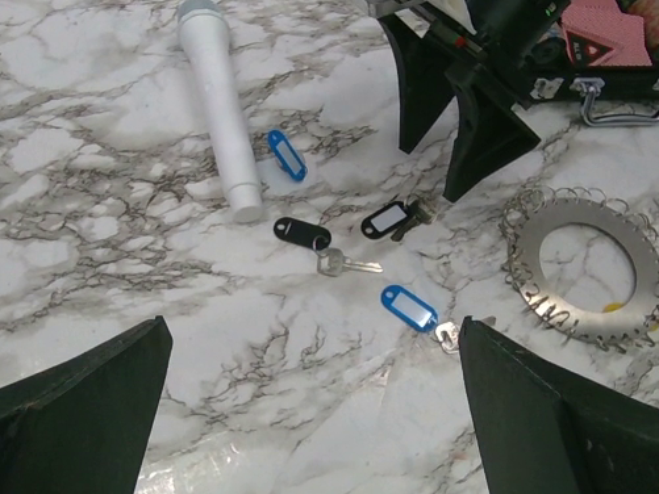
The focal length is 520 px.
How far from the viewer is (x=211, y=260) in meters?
0.41

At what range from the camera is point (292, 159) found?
1.467 feet

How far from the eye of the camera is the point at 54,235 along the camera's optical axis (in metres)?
0.40

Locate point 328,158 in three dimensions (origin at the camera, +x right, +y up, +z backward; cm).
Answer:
(-0.1, 8.0, -47.0)

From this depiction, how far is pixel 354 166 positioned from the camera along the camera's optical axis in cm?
46.9

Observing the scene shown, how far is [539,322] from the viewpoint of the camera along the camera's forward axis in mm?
412

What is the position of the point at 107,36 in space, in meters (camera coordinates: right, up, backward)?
(-0.218, 0.207, -0.514)

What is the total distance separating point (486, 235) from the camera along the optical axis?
1.468 feet

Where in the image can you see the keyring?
(575,322)

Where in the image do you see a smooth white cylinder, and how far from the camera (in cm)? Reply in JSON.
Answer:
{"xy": [216, 92], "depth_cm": 45.0}

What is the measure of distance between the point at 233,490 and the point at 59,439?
0.27m

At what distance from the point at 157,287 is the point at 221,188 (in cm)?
10.2

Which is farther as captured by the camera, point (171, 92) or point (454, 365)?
point (171, 92)

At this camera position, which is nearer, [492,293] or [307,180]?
[492,293]

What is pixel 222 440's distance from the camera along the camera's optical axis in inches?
13.48

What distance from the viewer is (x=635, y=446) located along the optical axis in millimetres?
63

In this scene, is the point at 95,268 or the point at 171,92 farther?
the point at 171,92

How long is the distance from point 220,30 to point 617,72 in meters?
0.39

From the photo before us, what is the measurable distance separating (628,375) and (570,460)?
381 mm
